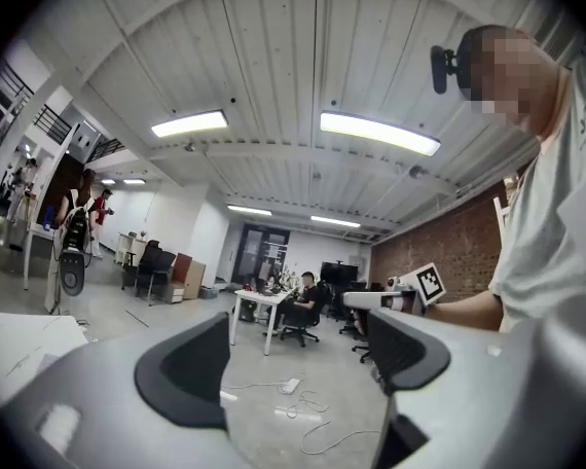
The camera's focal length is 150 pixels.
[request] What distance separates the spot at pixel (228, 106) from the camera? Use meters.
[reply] 1.57 m.
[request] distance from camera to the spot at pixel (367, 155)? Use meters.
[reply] 1.96 m.
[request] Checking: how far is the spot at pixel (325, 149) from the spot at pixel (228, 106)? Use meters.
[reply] 1.43 m.
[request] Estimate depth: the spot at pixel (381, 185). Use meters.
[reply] 2.51 m.
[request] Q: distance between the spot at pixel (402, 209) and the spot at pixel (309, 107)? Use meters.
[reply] 2.91 m.
